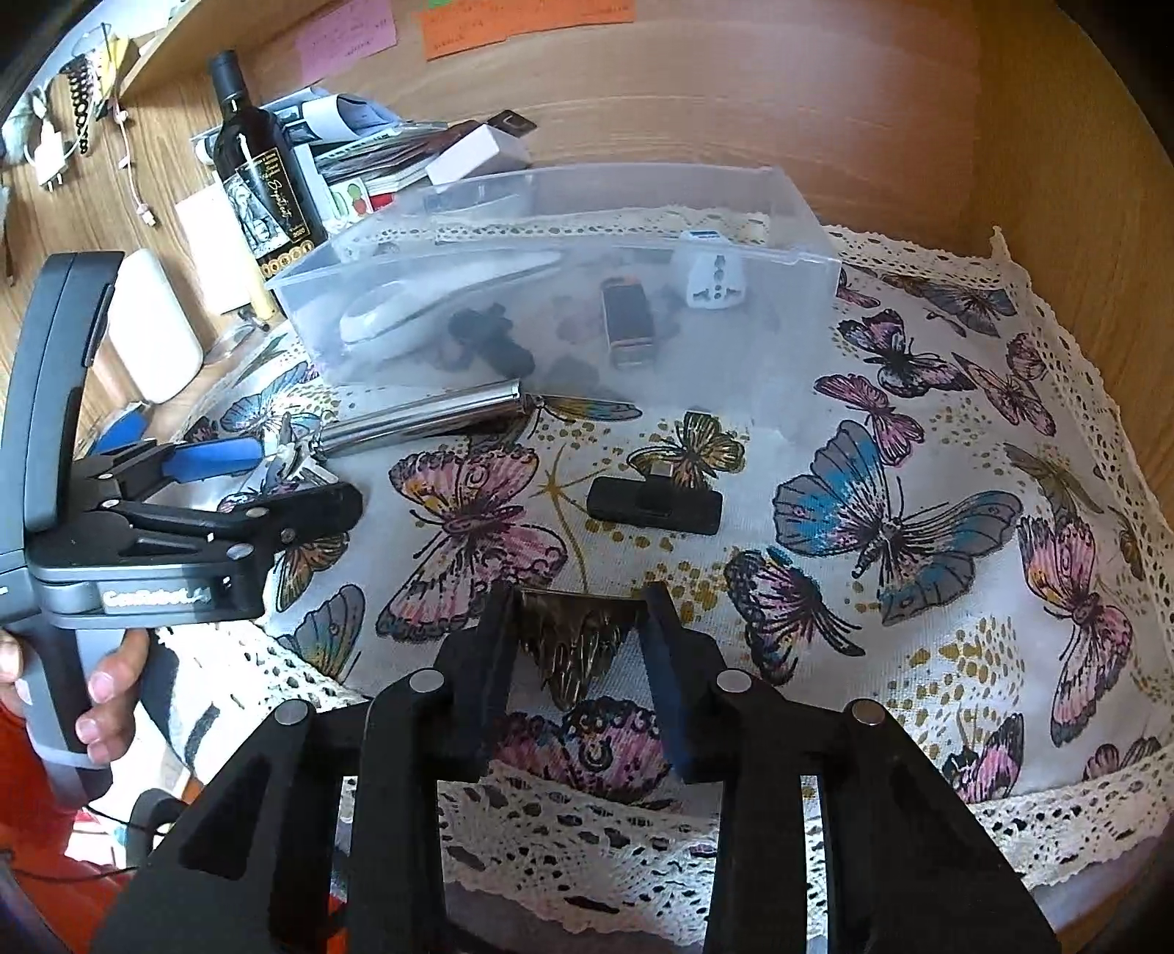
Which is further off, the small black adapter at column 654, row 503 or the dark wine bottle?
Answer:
The dark wine bottle.
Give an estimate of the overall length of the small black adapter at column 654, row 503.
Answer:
44 mm.
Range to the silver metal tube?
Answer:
180 mm.
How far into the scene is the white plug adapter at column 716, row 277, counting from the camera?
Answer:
126 mm.
